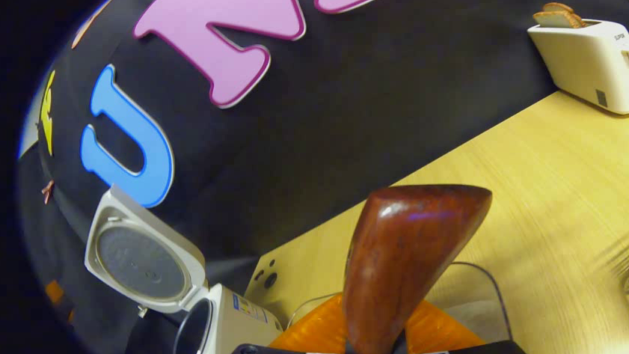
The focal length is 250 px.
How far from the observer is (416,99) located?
1.115 feet

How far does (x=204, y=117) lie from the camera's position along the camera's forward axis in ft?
1.193

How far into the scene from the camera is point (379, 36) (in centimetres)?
27.2

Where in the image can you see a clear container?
(478, 287)

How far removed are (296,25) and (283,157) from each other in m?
0.254

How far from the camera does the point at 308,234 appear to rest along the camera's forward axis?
0.612 metres

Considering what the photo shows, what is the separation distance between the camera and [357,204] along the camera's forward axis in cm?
51.9

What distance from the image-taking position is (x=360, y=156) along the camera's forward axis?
427 millimetres

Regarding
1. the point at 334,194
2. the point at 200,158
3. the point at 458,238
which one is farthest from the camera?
the point at 334,194

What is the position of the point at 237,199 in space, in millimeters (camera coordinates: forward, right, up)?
(503, -170, -53)

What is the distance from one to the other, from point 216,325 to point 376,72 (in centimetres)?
45.8

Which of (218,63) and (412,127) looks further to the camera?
(412,127)

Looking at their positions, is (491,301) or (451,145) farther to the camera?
(451,145)

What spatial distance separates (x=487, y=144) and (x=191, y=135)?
0.526 m

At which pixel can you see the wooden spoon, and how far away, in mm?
(403,265), 57 mm

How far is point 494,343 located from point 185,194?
56.1 cm

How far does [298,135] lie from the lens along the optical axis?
1.298 feet

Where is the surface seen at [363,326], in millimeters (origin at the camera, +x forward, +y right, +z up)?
(68, 14, -60)

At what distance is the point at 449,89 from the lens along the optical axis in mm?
318
